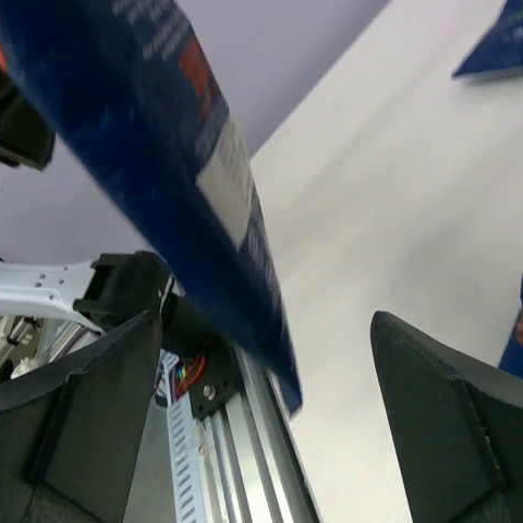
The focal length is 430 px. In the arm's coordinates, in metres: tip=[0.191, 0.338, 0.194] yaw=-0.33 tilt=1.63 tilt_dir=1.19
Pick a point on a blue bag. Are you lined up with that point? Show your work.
Blue bag: at (116, 71)
Spot straight below the gripper: (481, 459)
Error right in the picture ≈ 0.038 m (measured in the arm's xy plane; from this camera angle, the point appears left of the landing spot)
Error up in the picture ≈ -0.003 m
Picture right, in the arm's axes = (cos(yaw), sin(yaw)) = (cos(-0.33), sin(-0.33)) = (0.946, -0.324)
Picture up, in the arm's axes = (-sin(yaw), cos(yaw)) = (0.324, 0.946)
Move = error right × picture right + error up × picture up = 0.038 × (0.946, -0.324) + (-0.003) × (0.324, 0.946) = (0.035, -0.015) m
Target = tip + move = (0.191, 0.338) + (0.035, -0.015) = (0.226, 0.323) m
Length of the move = √(0.035² + (-0.015)²) = 0.038 m
Lined up (within 0.02 m)? 0.038 ≥ 0.02, so no
